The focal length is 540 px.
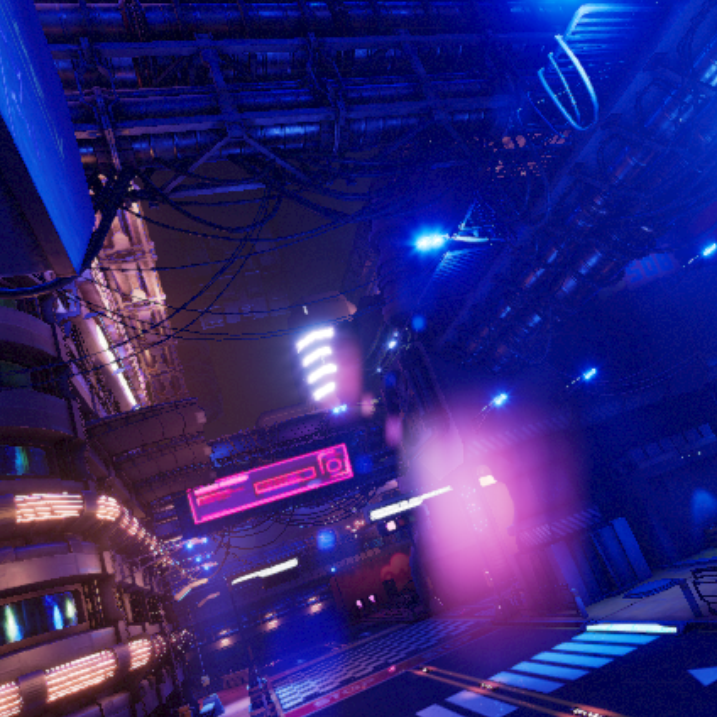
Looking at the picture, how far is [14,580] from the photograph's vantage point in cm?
1430

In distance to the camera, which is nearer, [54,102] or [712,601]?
[54,102]

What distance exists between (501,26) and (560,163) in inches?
185

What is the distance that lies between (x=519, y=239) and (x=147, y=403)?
26.1 m

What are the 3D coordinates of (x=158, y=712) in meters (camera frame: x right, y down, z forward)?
(-8.37, 14.90, 21.47)

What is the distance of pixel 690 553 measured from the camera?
2268cm

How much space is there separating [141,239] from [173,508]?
20173 millimetres

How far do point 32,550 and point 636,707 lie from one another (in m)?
15.9

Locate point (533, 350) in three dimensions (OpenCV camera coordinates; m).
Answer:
(6.88, -0.18, 21.04)

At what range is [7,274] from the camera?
15.3 ft

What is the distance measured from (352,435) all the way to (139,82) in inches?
1240

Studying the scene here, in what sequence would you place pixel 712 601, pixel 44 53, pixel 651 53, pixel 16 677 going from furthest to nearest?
pixel 712 601 → pixel 16 677 → pixel 651 53 → pixel 44 53

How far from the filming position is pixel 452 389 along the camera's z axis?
77.4 feet

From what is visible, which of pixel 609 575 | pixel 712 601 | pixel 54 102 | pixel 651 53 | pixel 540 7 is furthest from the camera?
pixel 609 575

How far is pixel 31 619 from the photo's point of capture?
1467 cm

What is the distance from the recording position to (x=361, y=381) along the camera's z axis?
155 feet

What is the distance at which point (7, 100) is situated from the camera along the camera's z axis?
3.82 m

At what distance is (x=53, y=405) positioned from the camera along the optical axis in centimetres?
1812

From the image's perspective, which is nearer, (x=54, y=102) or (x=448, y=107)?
(x=54, y=102)

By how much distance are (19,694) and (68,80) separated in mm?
14515

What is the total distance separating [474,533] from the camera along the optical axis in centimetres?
2648

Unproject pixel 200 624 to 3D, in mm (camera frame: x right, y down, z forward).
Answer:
(-16495, 28119, 54577)

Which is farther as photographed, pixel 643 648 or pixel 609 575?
pixel 609 575
